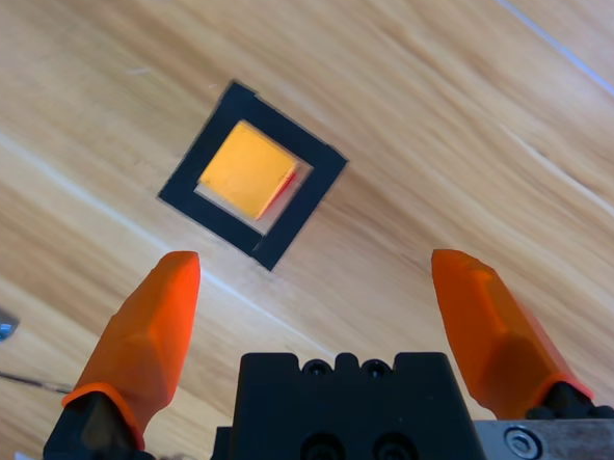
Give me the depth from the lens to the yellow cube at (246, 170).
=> Roughly 226mm.
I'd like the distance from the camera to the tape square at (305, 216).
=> Roughly 309mm.
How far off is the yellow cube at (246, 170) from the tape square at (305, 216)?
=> Roughly 92mm.
